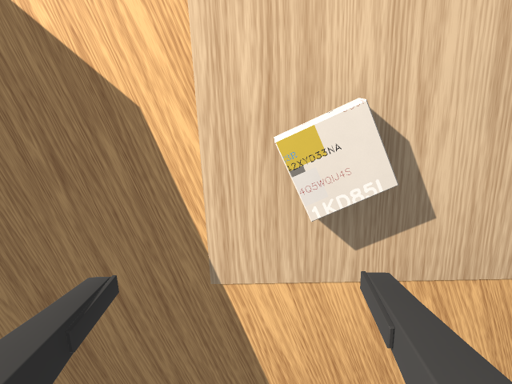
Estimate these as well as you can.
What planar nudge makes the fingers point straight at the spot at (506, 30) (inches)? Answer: 7.2 right, then 3.7 up
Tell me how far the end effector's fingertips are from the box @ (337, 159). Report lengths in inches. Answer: 7.3
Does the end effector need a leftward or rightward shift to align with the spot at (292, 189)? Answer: right
